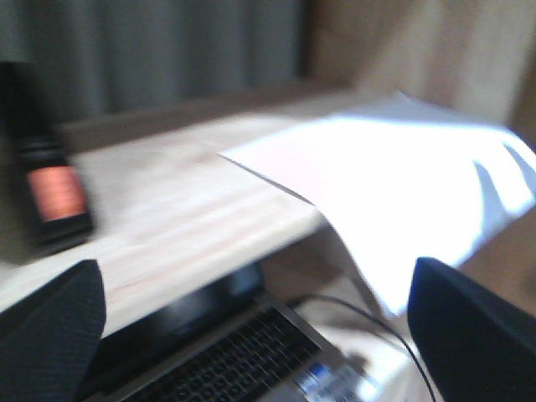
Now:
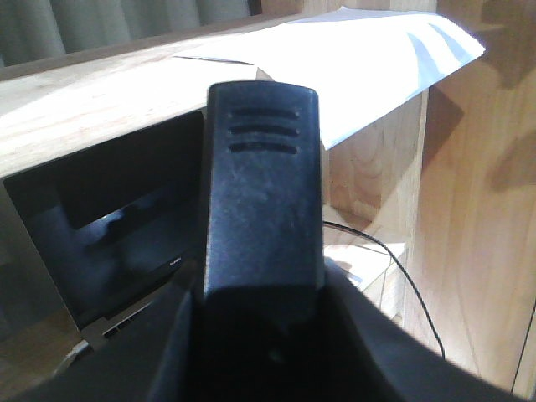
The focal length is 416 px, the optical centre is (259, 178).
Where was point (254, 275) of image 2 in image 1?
moved
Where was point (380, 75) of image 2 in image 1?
[448, 220]
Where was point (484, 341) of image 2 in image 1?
out of view
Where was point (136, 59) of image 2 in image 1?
[181, 149]
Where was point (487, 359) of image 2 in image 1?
out of view
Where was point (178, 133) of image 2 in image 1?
hidden
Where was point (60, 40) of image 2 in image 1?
[99, 88]
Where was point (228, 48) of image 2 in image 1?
[281, 155]
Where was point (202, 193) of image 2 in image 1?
moved
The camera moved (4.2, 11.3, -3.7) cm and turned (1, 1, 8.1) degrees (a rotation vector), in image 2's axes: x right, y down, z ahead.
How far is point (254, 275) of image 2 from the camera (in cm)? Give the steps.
In image 1: it moved, so can't triangulate
Estimated depth ≈ 9.1 cm
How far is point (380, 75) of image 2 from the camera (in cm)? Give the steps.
In image 1: (448, 220)
Lens distortion: small
With the camera's turn undone = (448, 220) rotated by (-1, -1, -8.1) degrees = (444, 201)
Parallax in y = 201 - 75 = 126 px
Pixels from centre = 201 - 178 = 23 px
Depth = (focal length × move down - pixels from centre × move ahead) / parallax = (416 × 11.3 - 23 × (-3.7)) / 126 = (4700.8 - (-85.1)) / 126 = 4785.9 / 126 = 38.0 cm
